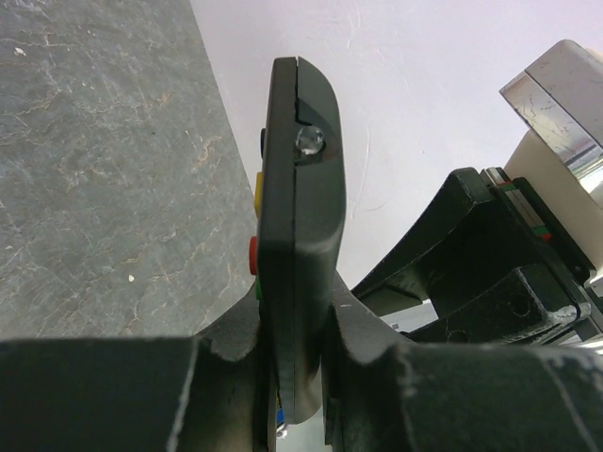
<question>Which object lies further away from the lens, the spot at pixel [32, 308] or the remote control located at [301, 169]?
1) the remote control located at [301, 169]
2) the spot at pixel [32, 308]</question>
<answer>2)</answer>
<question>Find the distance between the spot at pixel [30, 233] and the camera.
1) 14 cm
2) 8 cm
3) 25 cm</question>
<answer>3)</answer>
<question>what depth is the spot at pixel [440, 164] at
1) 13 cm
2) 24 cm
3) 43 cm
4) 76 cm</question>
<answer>4)</answer>
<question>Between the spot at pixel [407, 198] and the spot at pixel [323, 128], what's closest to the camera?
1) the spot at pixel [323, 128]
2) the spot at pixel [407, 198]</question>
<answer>1)</answer>
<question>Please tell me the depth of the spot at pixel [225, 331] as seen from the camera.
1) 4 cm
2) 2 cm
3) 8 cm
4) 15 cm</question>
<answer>3)</answer>
